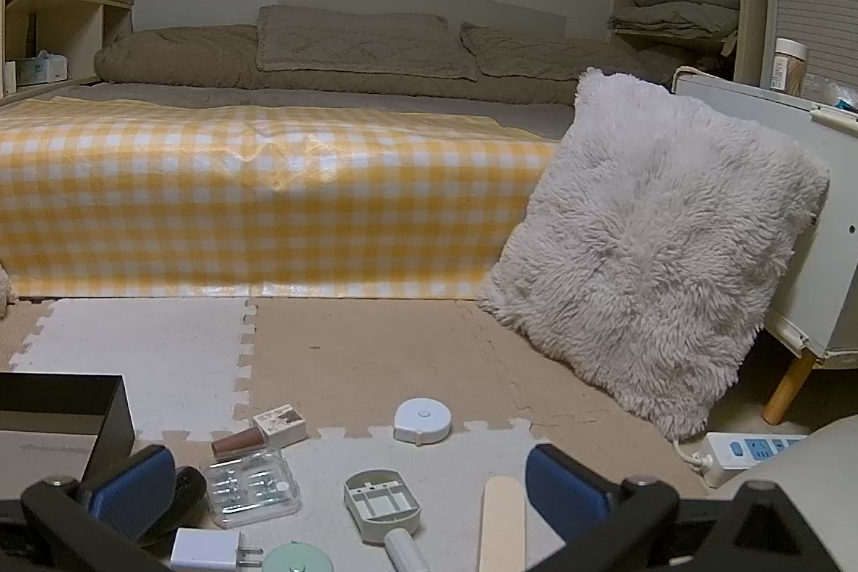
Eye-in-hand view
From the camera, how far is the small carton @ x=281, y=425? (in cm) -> around 47.3 centimeters
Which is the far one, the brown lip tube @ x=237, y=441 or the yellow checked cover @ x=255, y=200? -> the yellow checked cover
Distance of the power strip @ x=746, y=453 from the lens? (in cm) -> around 43.9 centimeters
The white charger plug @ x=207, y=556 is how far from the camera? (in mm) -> around 335 millimeters
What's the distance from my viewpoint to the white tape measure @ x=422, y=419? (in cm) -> around 49.9 centimeters
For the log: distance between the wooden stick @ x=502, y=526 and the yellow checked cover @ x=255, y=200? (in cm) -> around 46.9 centimeters
